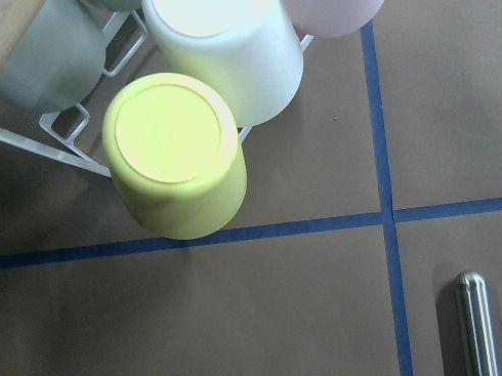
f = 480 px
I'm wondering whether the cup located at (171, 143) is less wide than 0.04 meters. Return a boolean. false
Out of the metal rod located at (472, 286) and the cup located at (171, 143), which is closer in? cup
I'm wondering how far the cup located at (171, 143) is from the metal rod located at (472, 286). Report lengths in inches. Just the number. 9.1
